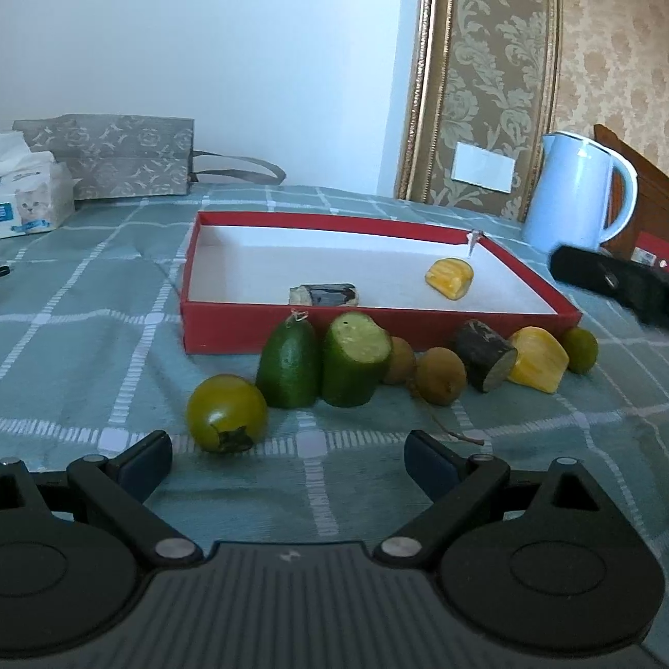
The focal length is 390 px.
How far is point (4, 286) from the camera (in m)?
0.27
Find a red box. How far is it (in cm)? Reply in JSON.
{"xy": [230, 332], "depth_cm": 21.5}
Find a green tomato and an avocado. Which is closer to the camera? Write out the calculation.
Green tomato: at (226, 412), depth ≈ 14.9 cm
Avocado: at (287, 362), depth ≈ 18.2 cm
Compare the depths: 14.9 < 18.2
Answer: green tomato
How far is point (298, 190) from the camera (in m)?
0.64
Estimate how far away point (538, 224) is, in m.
0.57
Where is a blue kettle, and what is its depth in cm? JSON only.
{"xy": [575, 193], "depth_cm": 49.5}
